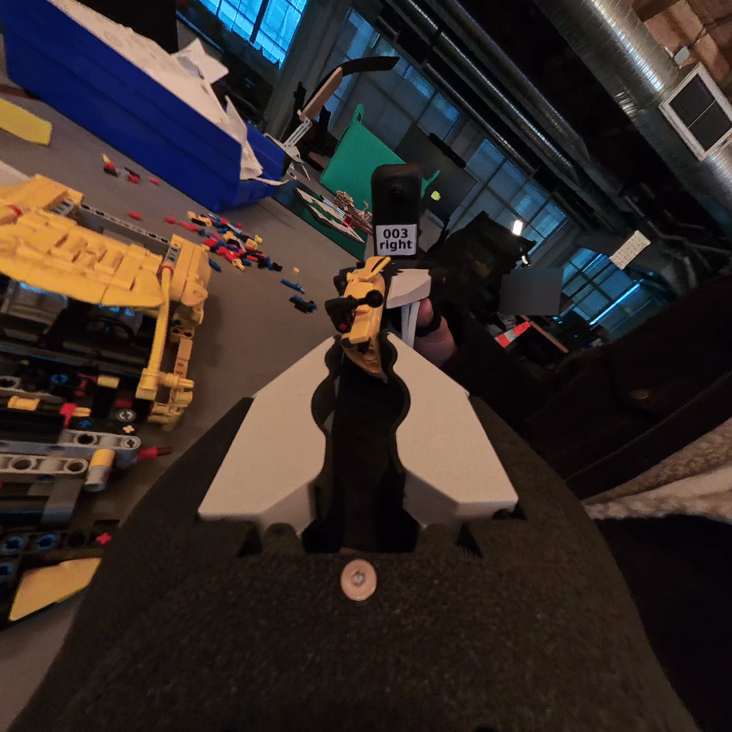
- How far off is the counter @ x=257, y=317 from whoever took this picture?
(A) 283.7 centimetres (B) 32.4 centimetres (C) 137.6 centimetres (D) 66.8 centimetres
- (B)
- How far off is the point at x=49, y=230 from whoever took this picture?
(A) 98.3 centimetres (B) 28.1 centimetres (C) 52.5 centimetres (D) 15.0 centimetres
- (D)
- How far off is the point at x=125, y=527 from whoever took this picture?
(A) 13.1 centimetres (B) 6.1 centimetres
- (B)
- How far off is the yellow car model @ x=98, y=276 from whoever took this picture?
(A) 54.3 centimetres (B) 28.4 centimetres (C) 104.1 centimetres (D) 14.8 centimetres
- (D)
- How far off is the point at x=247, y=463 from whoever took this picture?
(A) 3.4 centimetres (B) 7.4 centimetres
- (B)
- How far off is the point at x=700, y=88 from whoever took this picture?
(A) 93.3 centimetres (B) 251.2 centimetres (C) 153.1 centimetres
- (B)
